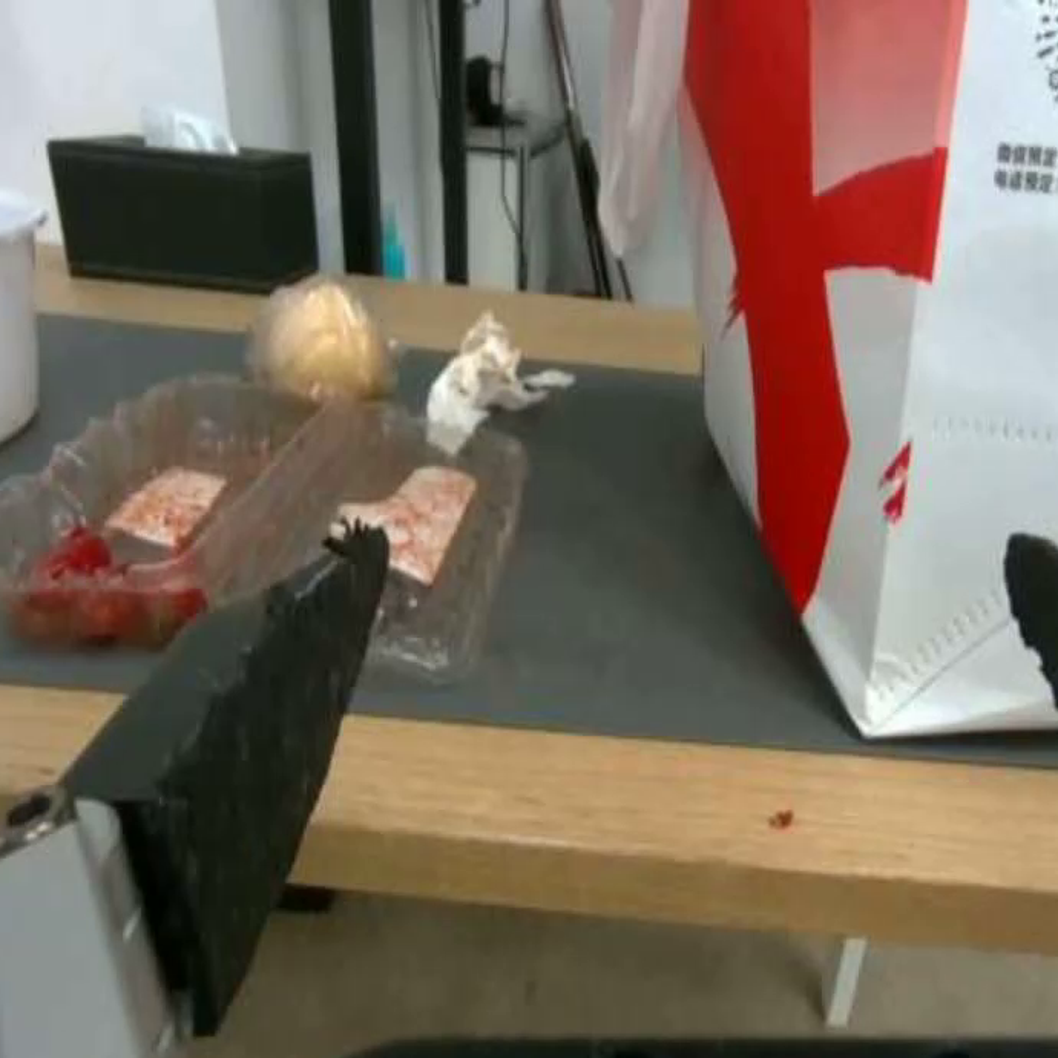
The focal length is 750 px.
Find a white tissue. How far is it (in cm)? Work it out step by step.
Pixel: (170, 128)
Endpoints: (142, 125), (227, 133)
Size in the image = √((227 - 142)² + (133 - 125)²) = 85 px
Actual size ≈ 9.4 cm
Depth = focal length · actual size / size in the image = 750 · 9.4 / 85 = 82.9 cm
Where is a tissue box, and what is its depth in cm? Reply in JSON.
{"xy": [160, 216], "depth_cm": 74.0}
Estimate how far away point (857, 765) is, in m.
0.280
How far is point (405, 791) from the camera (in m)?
0.256
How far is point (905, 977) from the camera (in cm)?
111.9
